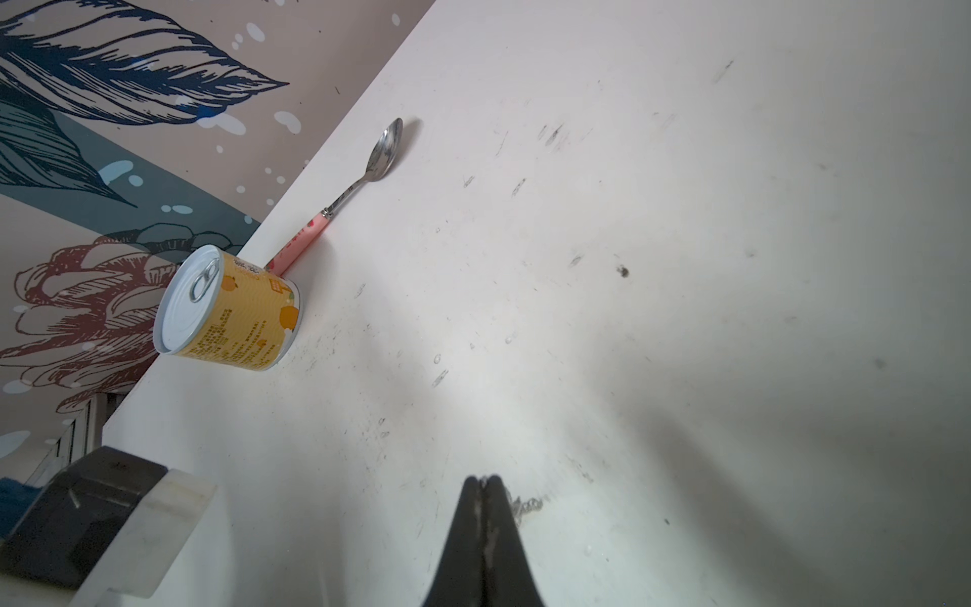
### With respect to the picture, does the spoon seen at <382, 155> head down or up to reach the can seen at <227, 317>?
down

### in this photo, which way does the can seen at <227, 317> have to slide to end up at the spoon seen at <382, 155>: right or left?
right

